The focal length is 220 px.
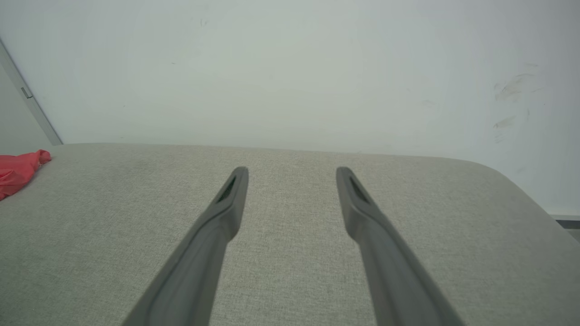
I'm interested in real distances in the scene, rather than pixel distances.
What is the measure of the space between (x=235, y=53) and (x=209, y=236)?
0.557 metres

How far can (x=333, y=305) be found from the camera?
210 mm

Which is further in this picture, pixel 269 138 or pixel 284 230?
pixel 269 138

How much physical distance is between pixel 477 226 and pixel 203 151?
49.1 cm

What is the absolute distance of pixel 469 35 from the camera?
0.462 metres

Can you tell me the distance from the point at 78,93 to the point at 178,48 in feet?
1.288

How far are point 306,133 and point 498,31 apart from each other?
0.483 metres

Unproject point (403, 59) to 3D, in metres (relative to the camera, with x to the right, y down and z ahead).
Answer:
(0.261, -0.231, 0.502)

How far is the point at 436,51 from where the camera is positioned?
48.5cm

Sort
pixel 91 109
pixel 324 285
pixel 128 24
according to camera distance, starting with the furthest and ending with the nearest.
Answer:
pixel 91 109, pixel 128 24, pixel 324 285

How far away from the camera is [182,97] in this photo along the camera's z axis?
24.26 inches

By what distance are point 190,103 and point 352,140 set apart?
1.523ft

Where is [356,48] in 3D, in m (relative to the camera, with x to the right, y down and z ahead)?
(0.153, -0.256, 0.502)

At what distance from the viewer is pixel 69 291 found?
0.727 ft

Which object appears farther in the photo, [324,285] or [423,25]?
[423,25]

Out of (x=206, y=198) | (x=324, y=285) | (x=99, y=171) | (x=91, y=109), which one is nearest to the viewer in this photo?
(x=324, y=285)

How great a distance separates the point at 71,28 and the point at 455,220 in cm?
95.4

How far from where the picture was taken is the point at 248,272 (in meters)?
0.237

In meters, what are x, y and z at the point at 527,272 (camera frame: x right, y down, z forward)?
(0.269, 0.127, 0.232)

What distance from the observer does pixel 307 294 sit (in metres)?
0.218

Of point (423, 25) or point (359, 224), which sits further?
point (423, 25)

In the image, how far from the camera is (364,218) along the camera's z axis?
0.077 m

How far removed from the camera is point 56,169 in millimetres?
430
